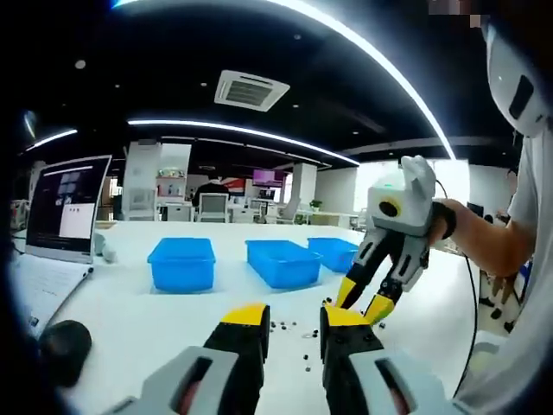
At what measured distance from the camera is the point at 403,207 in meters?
0.165

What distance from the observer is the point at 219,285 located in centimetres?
30.0

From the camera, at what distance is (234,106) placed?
2.604 m

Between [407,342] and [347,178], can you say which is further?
[347,178]

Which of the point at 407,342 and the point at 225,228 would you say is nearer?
the point at 407,342

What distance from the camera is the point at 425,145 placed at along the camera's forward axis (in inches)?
114.03

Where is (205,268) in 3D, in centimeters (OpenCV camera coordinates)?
(-13.9, 7.2, 27.3)

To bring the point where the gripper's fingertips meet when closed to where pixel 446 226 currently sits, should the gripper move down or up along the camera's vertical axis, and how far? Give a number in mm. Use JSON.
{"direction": "up", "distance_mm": 48}

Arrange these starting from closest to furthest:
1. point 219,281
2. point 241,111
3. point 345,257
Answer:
point 219,281
point 345,257
point 241,111

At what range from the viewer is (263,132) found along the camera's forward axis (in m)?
3.736

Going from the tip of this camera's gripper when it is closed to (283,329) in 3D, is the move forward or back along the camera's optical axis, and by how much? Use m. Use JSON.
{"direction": "forward", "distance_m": 0.078}

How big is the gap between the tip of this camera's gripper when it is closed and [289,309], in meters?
0.150

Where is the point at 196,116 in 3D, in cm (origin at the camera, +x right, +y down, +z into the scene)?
(-181.8, -212.2, 277.7)

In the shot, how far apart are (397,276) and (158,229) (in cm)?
87.6

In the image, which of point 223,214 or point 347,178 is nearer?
point 223,214

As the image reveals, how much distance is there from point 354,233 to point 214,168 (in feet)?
15.210

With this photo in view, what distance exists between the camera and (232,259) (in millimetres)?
451

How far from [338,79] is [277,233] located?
222.7 centimetres

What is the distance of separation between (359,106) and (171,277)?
3.226m

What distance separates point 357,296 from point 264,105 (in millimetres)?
3005

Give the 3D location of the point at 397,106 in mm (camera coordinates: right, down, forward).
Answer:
(1718, -1876, 2077)

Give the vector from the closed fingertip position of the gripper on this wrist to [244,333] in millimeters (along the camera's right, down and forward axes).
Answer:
(-18, 0, -53)

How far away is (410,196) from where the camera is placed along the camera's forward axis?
6.19 inches

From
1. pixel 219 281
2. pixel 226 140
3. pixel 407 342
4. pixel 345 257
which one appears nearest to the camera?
pixel 407 342

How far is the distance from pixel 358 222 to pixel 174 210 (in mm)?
4164

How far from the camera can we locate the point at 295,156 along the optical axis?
5.007 metres

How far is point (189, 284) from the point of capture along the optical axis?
0.858 feet
